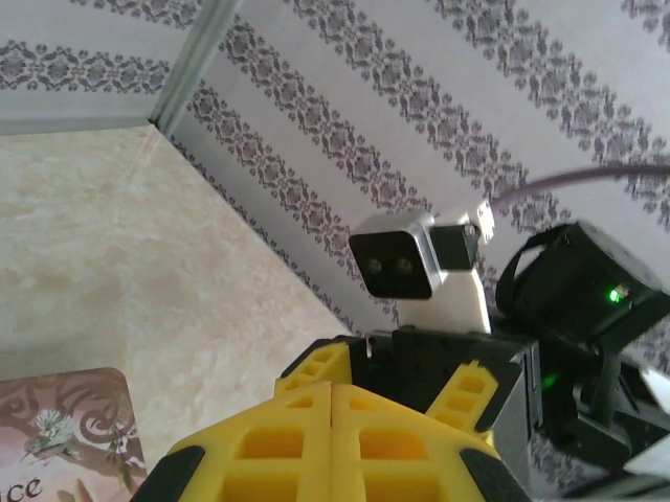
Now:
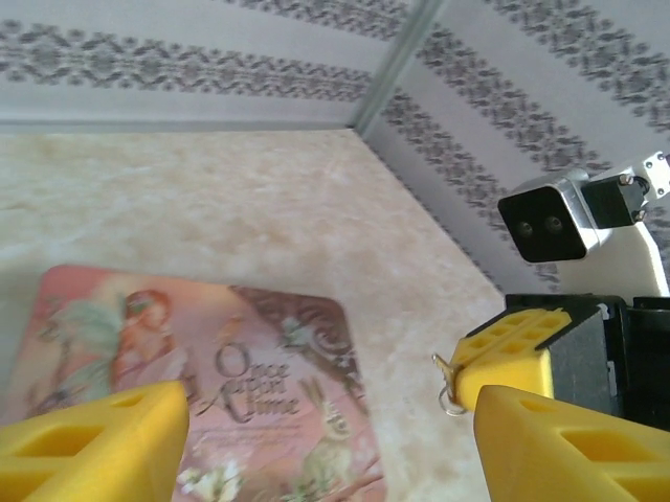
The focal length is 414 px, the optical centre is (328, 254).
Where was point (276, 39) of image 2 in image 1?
[28, 19]
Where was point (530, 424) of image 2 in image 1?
on the gripper
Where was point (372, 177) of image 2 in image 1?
[177, 183]
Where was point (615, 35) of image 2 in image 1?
[399, 55]
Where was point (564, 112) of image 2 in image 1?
[360, 122]
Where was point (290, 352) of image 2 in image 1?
[46, 458]
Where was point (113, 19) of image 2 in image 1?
out of view
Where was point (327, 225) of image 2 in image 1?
[119, 251]
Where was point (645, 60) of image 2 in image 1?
[422, 82]
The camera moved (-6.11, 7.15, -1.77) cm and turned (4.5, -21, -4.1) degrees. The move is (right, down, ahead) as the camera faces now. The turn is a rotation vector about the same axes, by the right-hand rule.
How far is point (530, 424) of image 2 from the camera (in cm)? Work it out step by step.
Match in image 1: it moves with the camera, so can't triangulate
Depth ~ 7.2 cm
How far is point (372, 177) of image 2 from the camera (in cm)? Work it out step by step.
Match in image 1: (177, 183)
Lens distortion: small
With the camera's turn undone = (177, 183) rotated by (-4.5, 21, 4.1) degrees = (339, 215)
Shift in y = 215 - 177 = 38 px
Pixels from centre = 215 - 254 = -39 px
Depth = (focal length * move down - pixels from centre * move ahead) / shift = (414 * 7.15 - (-39) * (-1.77)) / 38 = (2960.1 - 69.03) / 38 = 2891.07 / 38 = 76.1 cm
